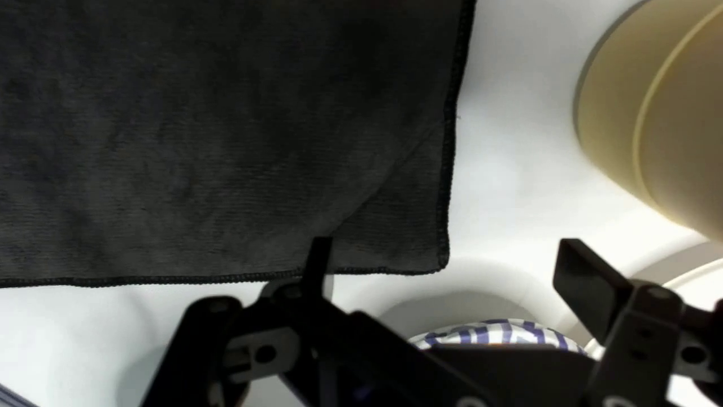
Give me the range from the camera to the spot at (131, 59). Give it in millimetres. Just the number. 177
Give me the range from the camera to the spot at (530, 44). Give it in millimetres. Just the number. 183
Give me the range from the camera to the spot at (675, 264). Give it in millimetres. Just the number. 229
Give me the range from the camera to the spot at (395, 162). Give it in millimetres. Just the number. 199
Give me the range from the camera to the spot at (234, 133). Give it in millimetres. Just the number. 191
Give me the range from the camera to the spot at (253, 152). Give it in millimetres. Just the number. 196
